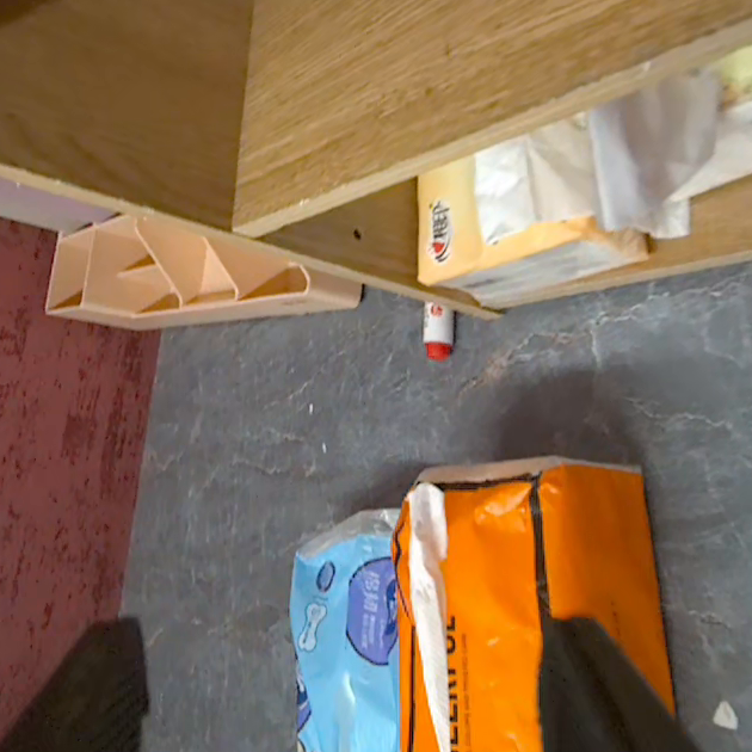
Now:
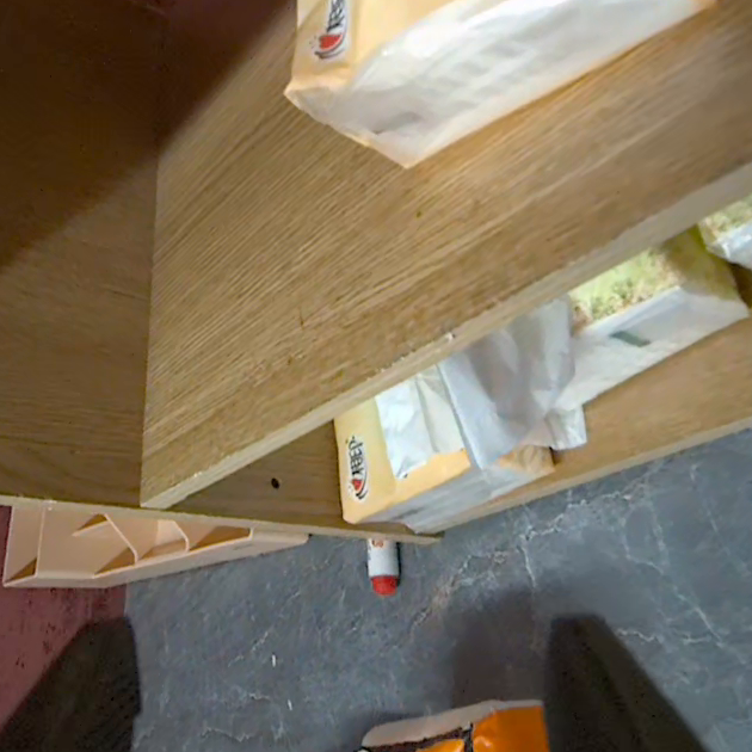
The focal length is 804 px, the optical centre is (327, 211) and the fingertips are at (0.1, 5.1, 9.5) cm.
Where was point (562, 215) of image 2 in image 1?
out of view
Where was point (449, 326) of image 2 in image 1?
[648, 54]
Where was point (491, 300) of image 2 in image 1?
[712, 25]
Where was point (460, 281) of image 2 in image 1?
[669, 6]
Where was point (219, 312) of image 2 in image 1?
[338, 42]
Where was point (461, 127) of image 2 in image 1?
out of view
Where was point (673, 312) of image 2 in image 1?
out of view
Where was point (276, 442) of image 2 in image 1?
[402, 173]
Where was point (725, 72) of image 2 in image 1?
out of view
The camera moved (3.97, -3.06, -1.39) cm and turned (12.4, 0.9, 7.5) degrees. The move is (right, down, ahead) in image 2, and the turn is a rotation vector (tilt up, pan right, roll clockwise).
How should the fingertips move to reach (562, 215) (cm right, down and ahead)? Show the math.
Match in image 1: out of view, so can't triangulate
Depth by eye ~ 19.1 cm
Right of the camera = (x - centre x) * depth / focal length = (562 - 327) * 19.1 / 804 = 5.6 cm
Down from the camera = (y - centre y) * depth / focal length = (215 - 211) * 19.1 / 804 = 0.1 cm
From the fingertips = (right, down, depth) - fingertips = (5.6, 0.1, 19.1) - (0.1, 5.1, 9.5) = (5.5, -5.0, 9.6) cm
Between the fingers? no
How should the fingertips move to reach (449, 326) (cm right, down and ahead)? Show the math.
Match in image 1: (648, 54)
Lens distortion: small
Without the rotation = (648, 54) rotated by (-12.4, -0.9, -7.5) degrees = (615, 192)
Parallax in x = 615 - 449 = 166 px
Pixels from centre = 615 - 327 = 288 px
Depth = (focal length * move right - pixels from centre * move ahead) / parallax = (804 * 3.97 - 288 * (-1.39)) / 166 = (3191.88 - (-400.32)) / 166 = 3592.2 / 166 = 21.6 cm
Right of the camera ~ 3.3 cm
Down from the camera ~ 2.9 cm
From the fingertips = (right, down, depth) - fingertips = (3.3, 2.9, 21.6) - (0.1, 5.1, 9.5) = (3.2, -2.2, 12.1) cm
Between the fingers? no
